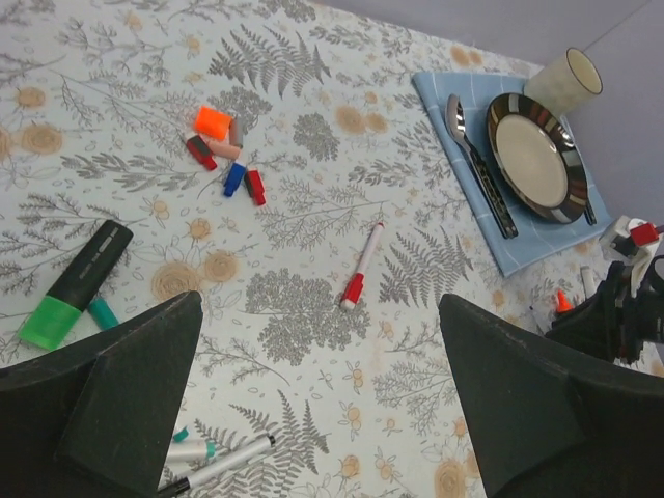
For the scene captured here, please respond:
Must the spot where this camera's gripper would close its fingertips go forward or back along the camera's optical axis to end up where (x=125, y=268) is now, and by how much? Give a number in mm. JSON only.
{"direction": "forward", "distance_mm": 177}

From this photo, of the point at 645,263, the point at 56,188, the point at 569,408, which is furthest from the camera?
the point at 645,263

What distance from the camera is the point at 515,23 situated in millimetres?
665

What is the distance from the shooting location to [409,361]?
1.389 feet

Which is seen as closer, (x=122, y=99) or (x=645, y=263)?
(x=122, y=99)

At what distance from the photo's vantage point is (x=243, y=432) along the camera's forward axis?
1.078 feet

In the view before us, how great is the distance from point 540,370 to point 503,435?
0.086 feet

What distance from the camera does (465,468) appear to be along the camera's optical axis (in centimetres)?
41.4

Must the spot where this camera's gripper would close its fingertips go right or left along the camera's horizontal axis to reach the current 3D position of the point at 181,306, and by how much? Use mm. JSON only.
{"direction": "left", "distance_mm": 44}

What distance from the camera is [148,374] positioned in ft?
0.348

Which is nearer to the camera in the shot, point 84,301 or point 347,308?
point 84,301

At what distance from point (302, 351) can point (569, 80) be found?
0.599 meters

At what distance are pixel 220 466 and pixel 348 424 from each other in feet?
0.394

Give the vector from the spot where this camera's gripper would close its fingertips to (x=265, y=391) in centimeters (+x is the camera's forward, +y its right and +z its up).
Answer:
(19.7, -4.9, -10.0)

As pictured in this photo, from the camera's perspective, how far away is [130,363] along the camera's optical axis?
0.096m

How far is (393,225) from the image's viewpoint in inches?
18.61

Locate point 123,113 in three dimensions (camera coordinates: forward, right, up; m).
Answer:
(0.366, -0.181, 0.126)

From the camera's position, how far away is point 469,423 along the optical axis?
0.121 m

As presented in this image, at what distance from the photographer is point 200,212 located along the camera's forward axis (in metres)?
0.370

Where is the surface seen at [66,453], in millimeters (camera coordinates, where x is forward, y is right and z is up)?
(73, -47, -37)

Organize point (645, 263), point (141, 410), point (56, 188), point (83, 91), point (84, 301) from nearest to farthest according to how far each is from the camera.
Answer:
point (141, 410), point (84, 301), point (56, 188), point (83, 91), point (645, 263)

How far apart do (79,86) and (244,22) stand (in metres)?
0.205

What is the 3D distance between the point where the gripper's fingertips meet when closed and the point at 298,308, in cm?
23.9

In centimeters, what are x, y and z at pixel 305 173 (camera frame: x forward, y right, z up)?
(43.8, -2.0, 8.5)

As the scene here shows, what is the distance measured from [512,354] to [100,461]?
0.092 meters

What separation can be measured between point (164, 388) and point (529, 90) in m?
0.763
